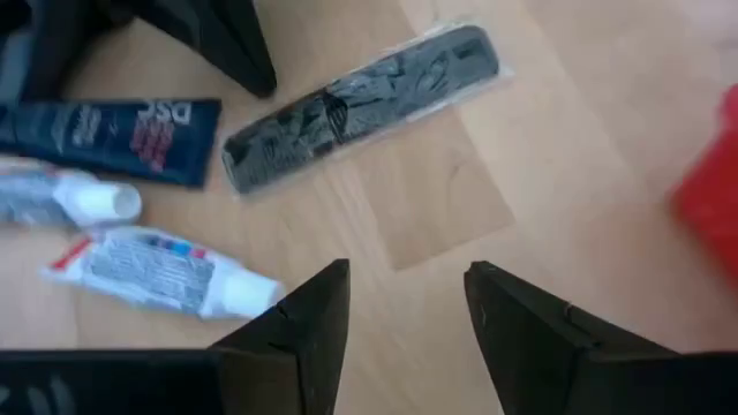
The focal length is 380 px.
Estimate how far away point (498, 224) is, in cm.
13.5
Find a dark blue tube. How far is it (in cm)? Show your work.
Pixel: (142, 138)
Edge pixels: (110, 102), (110, 171)
Span in the image = 171 - 102 = 69 px
True span ~ 3.2 cm
Depth = focal length * true span / span in the image = 380 * 3.2 / 69 = 17.6 cm
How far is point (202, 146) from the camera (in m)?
0.170
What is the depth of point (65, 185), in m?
0.156
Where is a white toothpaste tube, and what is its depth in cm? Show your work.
Pixel: (132, 263)
Edge pixels: (156, 308), (178, 238)
Span in the image = sqrt((178 - 156)**2 + (308 - 238)**2) = 73 px
True span ~ 2.7 cm
Depth = focal length * true span / span in the image = 380 * 2.7 / 73 = 14.1 cm
